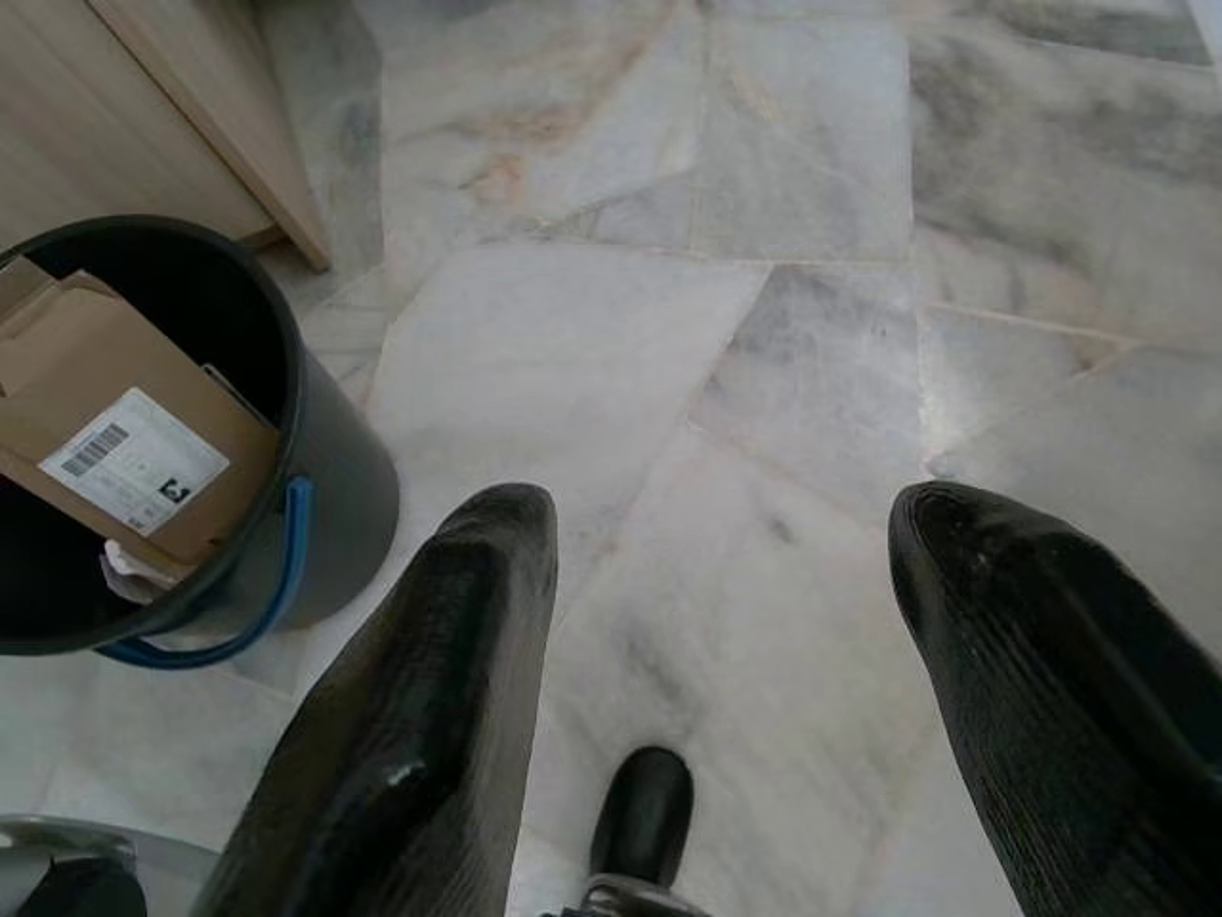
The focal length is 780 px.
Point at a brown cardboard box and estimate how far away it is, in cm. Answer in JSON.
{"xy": [121, 434], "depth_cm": 54.5}
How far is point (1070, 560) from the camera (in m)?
0.069
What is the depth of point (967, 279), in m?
0.737
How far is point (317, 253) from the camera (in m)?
0.795
